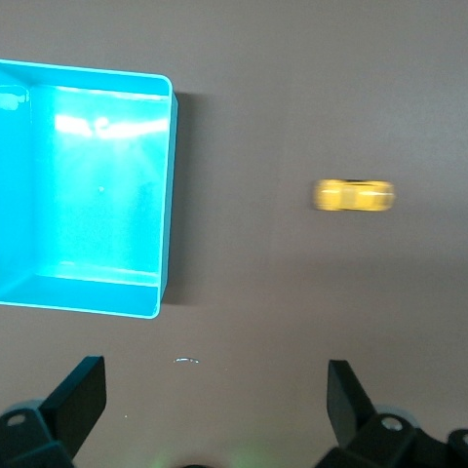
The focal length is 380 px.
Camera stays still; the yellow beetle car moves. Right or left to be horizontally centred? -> Left
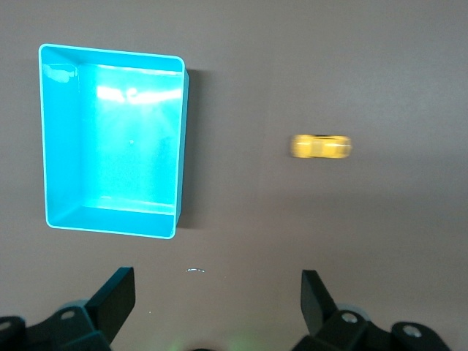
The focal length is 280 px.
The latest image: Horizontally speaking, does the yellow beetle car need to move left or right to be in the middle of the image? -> Left
